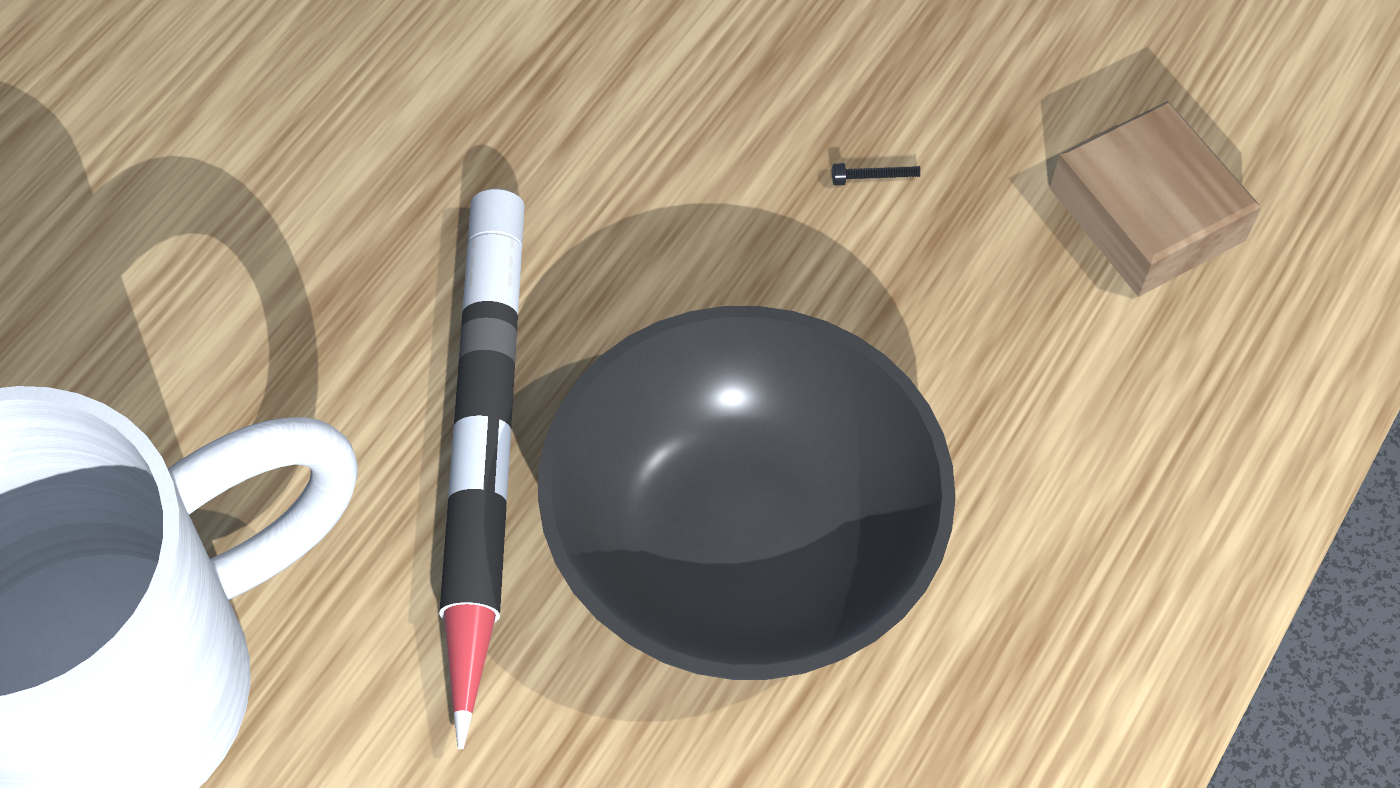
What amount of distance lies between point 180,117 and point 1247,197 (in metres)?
0.275

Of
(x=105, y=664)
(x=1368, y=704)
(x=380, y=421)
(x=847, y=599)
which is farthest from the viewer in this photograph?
(x=1368, y=704)

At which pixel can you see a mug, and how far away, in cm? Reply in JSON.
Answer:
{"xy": [101, 571], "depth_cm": 45.2}

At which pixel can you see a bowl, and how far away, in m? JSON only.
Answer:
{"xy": [746, 492], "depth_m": 0.465}

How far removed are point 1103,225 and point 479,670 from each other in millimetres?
191

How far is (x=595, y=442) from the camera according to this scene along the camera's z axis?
1.497 feet

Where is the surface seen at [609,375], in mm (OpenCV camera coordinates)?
(-21, -4, 454)

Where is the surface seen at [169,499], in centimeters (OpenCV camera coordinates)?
(-10.2, 2.0, 38.1)

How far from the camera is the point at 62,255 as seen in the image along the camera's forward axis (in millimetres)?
499

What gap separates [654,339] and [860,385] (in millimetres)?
49

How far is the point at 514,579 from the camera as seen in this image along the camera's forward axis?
457 mm

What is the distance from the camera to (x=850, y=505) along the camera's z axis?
1.517 feet

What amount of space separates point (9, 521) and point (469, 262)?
12.5 cm

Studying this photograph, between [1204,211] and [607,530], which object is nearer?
[607,530]

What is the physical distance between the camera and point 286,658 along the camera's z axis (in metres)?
0.447

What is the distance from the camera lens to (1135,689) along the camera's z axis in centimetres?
44.7

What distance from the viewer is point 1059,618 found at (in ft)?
1.492

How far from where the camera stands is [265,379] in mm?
482

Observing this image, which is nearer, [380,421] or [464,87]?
[380,421]
